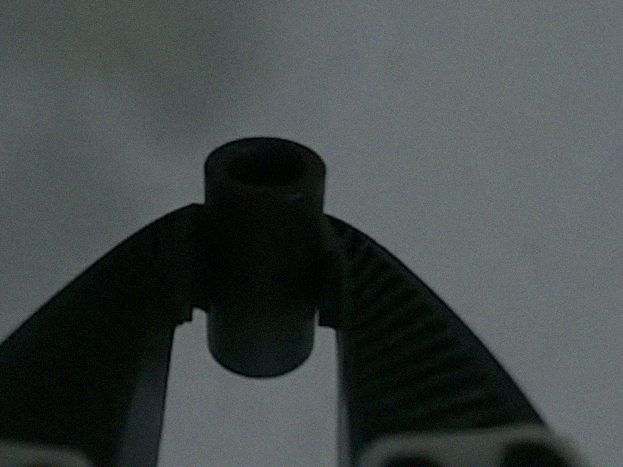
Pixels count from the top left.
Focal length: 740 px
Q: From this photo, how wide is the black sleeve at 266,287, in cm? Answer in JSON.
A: {"value_cm": 2.1}
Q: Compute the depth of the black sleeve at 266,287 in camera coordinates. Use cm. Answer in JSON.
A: {"value_cm": 11.9}
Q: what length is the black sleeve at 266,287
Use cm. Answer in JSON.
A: {"value_cm": 4.1}
